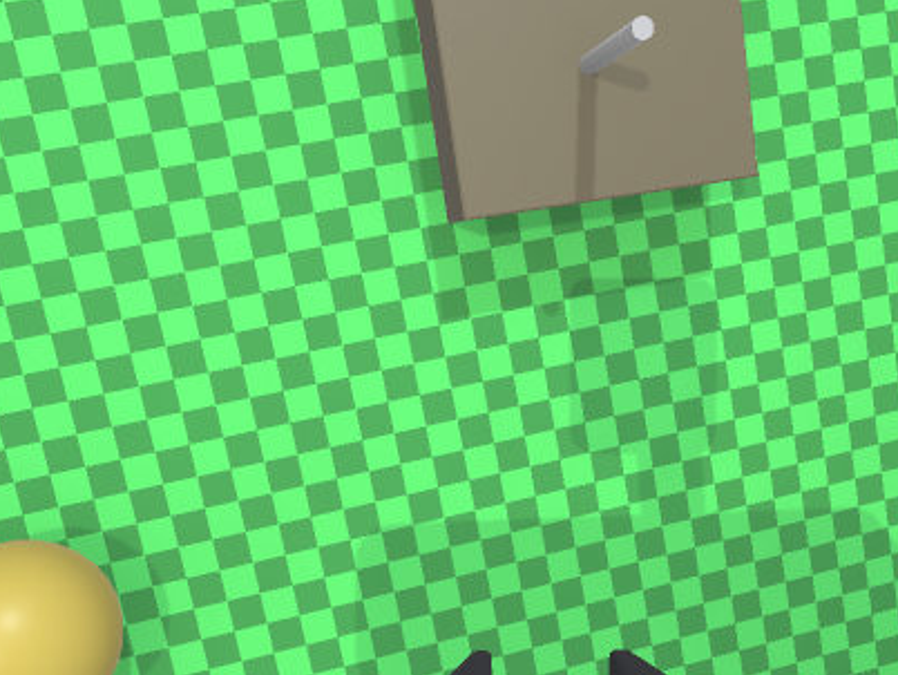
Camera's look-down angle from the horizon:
80°
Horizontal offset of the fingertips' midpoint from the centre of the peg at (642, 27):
9.9 centimeters
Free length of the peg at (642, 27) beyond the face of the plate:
3.3 centimeters
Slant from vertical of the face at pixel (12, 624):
54°
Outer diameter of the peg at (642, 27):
0.4 centimeters
